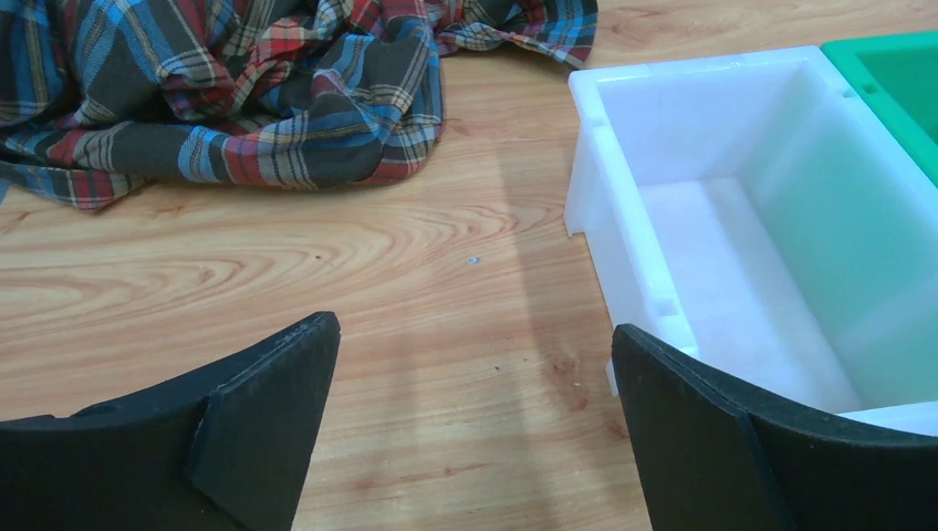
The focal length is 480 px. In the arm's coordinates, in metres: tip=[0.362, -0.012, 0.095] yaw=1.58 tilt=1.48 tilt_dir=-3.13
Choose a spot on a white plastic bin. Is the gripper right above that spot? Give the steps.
White plastic bin: pixel (753, 199)
Where the gripper would land: (487, 413)
Gap right in the picture ≈ 0.151 m
Gap up in the picture ≈ 0.120 m
Picture right, in the arm's axes = (cos(yaw), sin(yaw)) = (cos(1.58), sin(1.58)) = (-0.009, 1.000)
Picture up, in the arm's axes = (-sin(yaw), cos(yaw)) = (-1.000, -0.009)
Move = gap right × picture right + gap up × picture up = 0.151 × (-0.009, 1.000) + 0.120 × (-1.000, -0.009) = (-0.121, 0.150) m
Target = tip + move = (0.362, -0.012) + (-0.121, 0.150) = (0.241, 0.138) m
Length of the move = √((-0.121)² + 0.150²) = 0.193 m
Lined up (within 0.02 m)? 0.193 ≥ 0.02, so no
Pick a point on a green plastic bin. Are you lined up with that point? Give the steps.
Green plastic bin: pixel (887, 65)
Where the gripper would land: (487, 413)
Gap right in the picture ≈ 0.192 m
Gap up in the picture ≈ 0.142 m
Picture right, in the arm's axes = (cos(yaw), sin(yaw)) = (cos(1.58), sin(1.58)) = (-0.009, 1.000)
Picture up, in the arm's axes = (-sin(yaw), cos(yaw)) = (-1.000, -0.009)
Move = gap right × picture right + gap up × picture up = 0.192 × (-0.009, 1.000) + 0.142 × (-1.000, -0.009) = (-0.144, 0.191) m
Target = tip + move = (0.362, -0.012) + (-0.144, 0.191) = (0.218, 0.179) m
Length of the move = √((-0.144)² + 0.191²) = 0.239 m
Lined up (within 0.02 m)? 0.239 ≥ 0.02, so no
